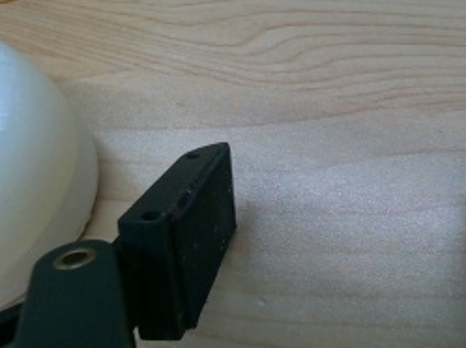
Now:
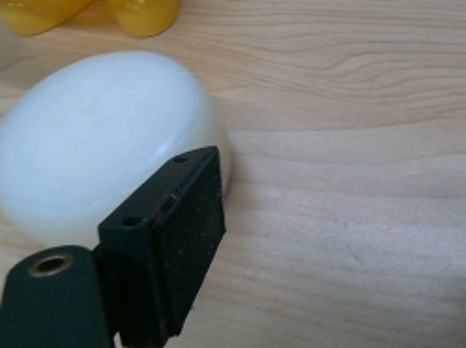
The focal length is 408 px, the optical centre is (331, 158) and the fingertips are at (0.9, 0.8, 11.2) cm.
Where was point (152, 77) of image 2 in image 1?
out of view
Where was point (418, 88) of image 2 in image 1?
[349, 71]
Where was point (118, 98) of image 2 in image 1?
out of view
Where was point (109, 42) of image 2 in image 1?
out of view
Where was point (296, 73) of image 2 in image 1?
[196, 52]
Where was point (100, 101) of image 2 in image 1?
out of view
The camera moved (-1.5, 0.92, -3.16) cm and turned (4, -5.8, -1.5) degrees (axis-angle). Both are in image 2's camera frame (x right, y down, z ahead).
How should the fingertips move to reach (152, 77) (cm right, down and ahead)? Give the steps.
In image 1: out of view, so can't triangulate
Depth by eye ≈ 12.3 cm
Right of the camera = (x - centre x) · depth / focal length = (152 - 331) · 12.3 / 408 = -5.4 cm
Down from the camera = (y - centre y) · depth / focal length = (77 - 158) · 12.3 / 408 = -2.4 cm
From the fingertips = (right, down, depth) - fingertips = (-5.4, -2.4, 12.3) - (0.9, 0.8, 11.2) = (-6.3, -3.2, 1.1) cm
Between the fingers? no
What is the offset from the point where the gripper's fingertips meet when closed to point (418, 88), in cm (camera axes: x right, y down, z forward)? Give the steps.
In image 1: (349, 71)
Lens distortion: small
Corrected for the turn = (349, 71) rotated by (-4, 5.8, 1.5) degrees = (392, 101)
Parallax in x = 392 - 418 = -26 px
Pixels from centre = 392 - 331 = 61 px
Depth = (focal length · move right - pixels from centre · move ahead) / parallax = (408 · (-1.5) - 61 · (-3.16)) / (-26) = (-612 - (-192.76)) / (-26) = -419.24 / (-26) = 16.1 cm
Right of the camera = (x - centre x) · depth / focal length = (418 - 331) · 16.1 / 408 = 3.4 cm
Down from the camera = (y - centre y) · depth / focal length = (88 - 158) · 16.1 / 408 = -2.8 cm
From the fingertips = (right, down, depth) - fingertips = (3.4, -2.8, 16.1) - (0.9, 0.8, 11.2) = (2.5, -3.6, 4.9) cm
Between the fingers? no
